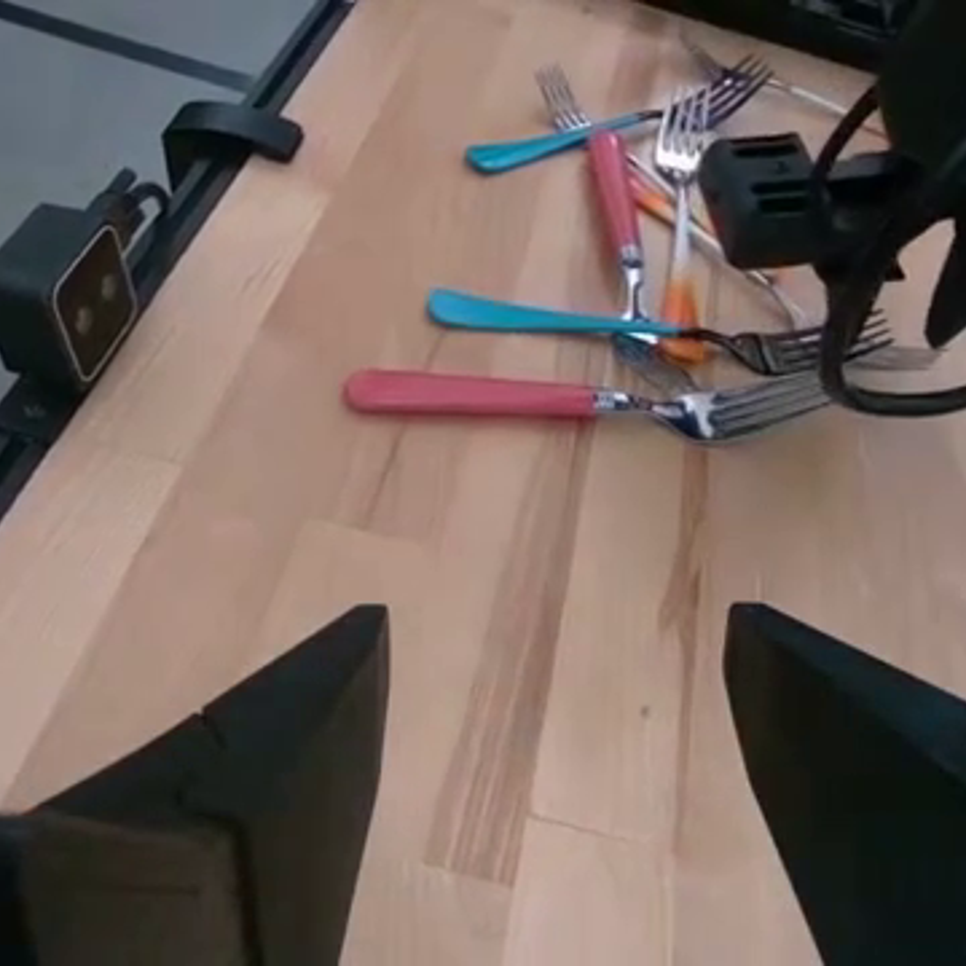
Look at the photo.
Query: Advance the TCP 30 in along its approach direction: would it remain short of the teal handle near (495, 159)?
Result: No
